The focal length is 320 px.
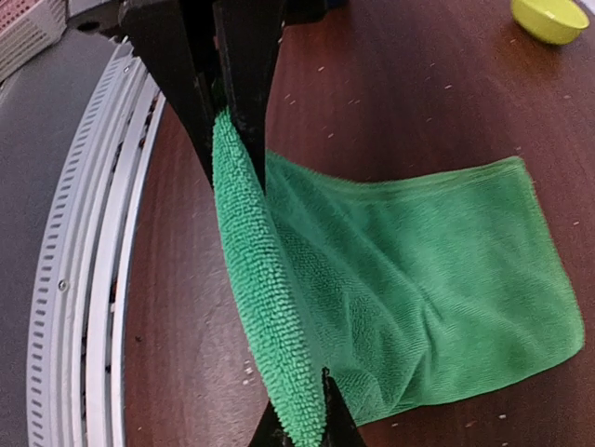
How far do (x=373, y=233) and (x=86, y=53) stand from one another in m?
0.53

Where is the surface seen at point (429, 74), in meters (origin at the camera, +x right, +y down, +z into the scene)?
(0.126, -0.145, 0.270)

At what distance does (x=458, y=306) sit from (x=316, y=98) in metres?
0.21

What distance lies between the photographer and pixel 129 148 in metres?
0.28

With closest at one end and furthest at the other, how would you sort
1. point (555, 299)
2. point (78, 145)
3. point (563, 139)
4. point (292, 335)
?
1. point (292, 335)
2. point (555, 299)
3. point (563, 139)
4. point (78, 145)

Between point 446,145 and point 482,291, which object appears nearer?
point 482,291

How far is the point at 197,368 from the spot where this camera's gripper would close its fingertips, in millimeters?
135

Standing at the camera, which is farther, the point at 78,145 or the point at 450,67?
the point at 78,145

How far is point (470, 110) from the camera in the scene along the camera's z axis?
0.25 metres

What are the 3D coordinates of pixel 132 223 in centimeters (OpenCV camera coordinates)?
(-14.6, 0.1, 24.6)

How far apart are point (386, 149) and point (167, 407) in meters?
0.26

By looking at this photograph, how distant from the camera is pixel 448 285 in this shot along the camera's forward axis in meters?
0.19

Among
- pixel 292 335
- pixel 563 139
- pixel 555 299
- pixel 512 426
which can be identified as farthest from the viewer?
pixel 563 139

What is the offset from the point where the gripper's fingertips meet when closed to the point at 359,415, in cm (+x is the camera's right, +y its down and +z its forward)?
(2.8, 4.7, 5.0)

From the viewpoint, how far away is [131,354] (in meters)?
0.20

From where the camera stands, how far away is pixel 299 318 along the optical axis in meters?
0.07

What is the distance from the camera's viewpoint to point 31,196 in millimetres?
279

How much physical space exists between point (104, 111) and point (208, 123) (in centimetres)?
31.5

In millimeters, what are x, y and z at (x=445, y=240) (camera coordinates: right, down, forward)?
(101, 13, 206)

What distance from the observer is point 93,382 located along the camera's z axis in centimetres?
19.5

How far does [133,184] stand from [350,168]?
0.20 m

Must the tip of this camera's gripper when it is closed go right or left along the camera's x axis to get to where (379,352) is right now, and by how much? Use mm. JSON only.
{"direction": "right", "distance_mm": 42}

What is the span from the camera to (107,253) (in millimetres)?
238

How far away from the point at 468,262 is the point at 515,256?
42 millimetres

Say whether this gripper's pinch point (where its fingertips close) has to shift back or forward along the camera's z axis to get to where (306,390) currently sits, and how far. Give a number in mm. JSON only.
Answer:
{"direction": "back", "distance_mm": 27}

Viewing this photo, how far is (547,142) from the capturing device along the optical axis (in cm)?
22.7

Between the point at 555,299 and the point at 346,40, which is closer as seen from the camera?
the point at 555,299
